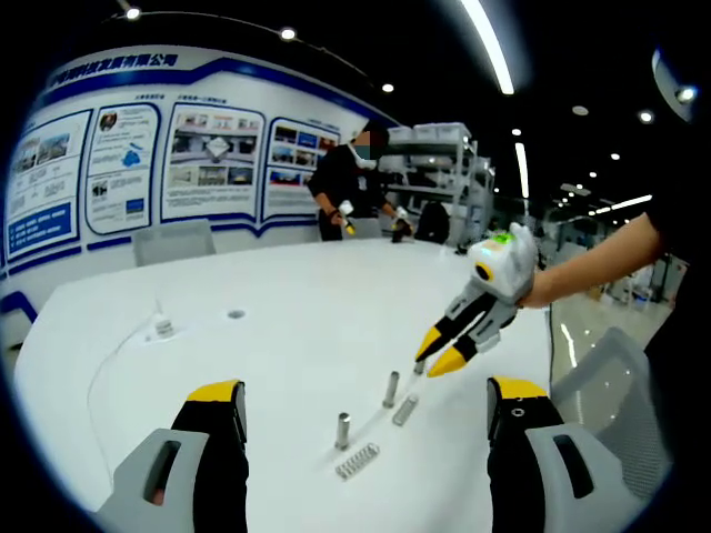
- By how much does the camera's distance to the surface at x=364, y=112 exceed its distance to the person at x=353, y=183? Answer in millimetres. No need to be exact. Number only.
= 1265
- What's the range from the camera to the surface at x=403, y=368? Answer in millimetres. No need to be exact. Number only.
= 361
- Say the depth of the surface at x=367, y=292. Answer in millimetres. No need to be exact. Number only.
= 668
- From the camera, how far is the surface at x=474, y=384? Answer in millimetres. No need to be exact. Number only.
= 318
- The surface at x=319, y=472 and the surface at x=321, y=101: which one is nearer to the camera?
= surface at x=319, y=472
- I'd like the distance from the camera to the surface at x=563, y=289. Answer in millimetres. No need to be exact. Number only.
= 229
